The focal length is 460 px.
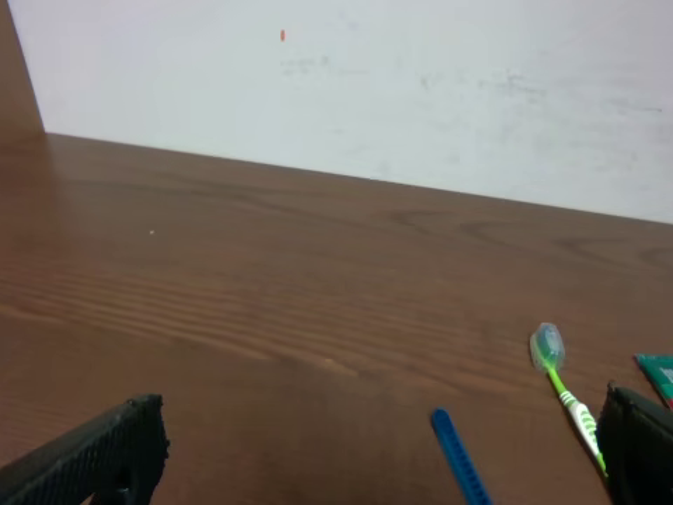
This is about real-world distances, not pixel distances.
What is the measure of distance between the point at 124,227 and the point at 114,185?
10.6cm

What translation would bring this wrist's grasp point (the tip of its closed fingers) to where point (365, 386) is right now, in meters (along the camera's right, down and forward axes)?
(0.014, 0.059, 0.222)

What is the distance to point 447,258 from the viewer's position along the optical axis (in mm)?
462

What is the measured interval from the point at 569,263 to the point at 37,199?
0.58 m

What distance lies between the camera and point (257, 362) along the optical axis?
33.1 cm

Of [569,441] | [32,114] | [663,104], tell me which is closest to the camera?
[569,441]

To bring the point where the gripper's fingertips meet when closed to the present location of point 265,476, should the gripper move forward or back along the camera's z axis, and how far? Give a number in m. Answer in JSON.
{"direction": "forward", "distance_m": 0.164}

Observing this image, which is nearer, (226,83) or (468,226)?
(468,226)

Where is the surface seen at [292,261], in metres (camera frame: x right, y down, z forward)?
(-0.042, 0.009, 0.445)

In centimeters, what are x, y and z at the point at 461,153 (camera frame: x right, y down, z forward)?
(16.3, -12.8, 57.9)

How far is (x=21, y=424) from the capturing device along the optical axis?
282mm

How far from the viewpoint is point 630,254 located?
1.614 feet

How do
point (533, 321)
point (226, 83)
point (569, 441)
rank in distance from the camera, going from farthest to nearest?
point (226, 83), point (533, 321), point (569, 441)

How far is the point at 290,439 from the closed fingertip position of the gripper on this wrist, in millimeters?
204

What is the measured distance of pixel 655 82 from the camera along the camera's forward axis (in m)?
0.49

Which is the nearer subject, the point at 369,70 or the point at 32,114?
the point at 369,70

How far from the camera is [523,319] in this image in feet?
1.27

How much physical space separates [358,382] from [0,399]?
0.735 feet

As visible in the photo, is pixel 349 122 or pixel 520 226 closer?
pixel 520 226

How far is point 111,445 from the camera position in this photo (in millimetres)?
83

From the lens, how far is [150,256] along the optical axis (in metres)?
0.44

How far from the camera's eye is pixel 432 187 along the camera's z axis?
61.1 centimetres

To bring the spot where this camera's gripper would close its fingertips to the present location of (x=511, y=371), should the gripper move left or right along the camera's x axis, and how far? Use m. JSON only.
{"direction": "right", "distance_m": 0.125}

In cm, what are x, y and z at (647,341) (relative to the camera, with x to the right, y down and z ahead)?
(26.7, 7.7, 36.8)

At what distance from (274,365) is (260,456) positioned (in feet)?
0.24

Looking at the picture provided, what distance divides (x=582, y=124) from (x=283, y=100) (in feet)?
1.23

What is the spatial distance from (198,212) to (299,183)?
140mm
